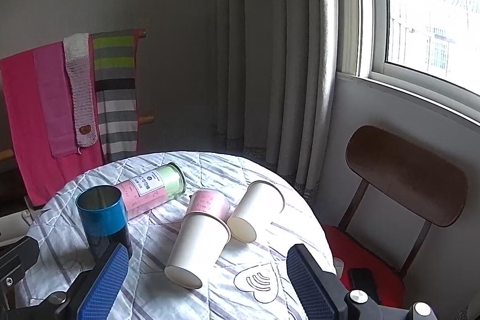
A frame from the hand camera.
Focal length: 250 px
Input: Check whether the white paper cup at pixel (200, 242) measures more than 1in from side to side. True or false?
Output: true
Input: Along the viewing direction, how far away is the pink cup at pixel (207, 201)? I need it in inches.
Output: 15.1in or so.
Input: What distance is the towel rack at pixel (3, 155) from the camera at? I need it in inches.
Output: Estimated at 36.8in.
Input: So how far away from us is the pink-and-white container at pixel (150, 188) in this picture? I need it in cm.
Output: I'd say 43.0cm.
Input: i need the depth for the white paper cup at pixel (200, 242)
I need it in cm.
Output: 30.7cm, roughly.
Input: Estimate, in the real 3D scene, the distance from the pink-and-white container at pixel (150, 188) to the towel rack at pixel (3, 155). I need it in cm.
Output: It comes to 104.3cm.
